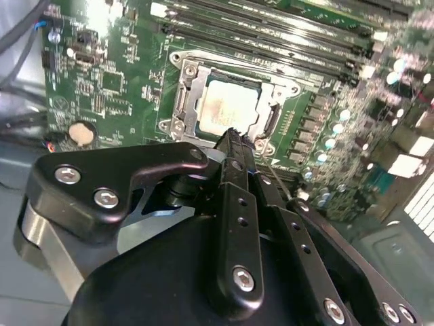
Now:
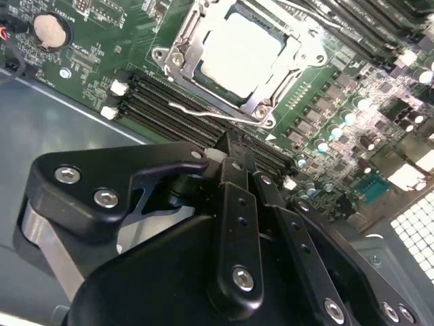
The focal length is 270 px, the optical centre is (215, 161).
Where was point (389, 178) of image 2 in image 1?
[389, 171]
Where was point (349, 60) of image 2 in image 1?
[320, 83]
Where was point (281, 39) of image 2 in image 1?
[256, 86]
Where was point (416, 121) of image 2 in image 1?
[398, 115]
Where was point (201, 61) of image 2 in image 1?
[198, 122]
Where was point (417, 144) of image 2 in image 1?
[407, 134]
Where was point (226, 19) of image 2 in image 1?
[207, 86]
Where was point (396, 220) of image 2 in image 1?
[408, 205]
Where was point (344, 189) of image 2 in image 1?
[356, 186]
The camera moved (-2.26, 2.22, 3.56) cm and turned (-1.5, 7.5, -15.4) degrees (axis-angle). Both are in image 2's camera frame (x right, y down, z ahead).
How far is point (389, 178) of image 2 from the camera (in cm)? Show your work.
In image 1: (389, 171)
Lens distortion: small
Without the rotation = (389, 171) rotated by (1.5, -7.5, 15.4) degrees = (335, 202)
Disparity in x = 335 - 389 = -54 px
Pixels from centre = 335 - 215 = 120 px
Depth = (focal length * move right - pixels from centre * move ahead) / disparity = (270 * (-2.26) - 120 * 3.56) / (-54) = (-610.2 - 427.2) / (-54) = -1037.4 / (-54) = 19.2 cm
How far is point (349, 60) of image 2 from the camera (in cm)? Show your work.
In image 1: (320, 83)
Lens distortion: small
Without the rotation = (320, 83) rotated by (1.5, -7.5, 15.4) degrees = (299, 104)
Disparity in x = 299 - 349 = -50 px
Pixels from centre = 299 - 215 = 84 px
Depth = (focal length * move right - pixels from centre * move ahead) / disparity = (270 * (-2.26) - 84 * 3.56) / (-50) = (-610.2 - 299.04) / (-50) = -909.24 / (-50) = 18.2 cm
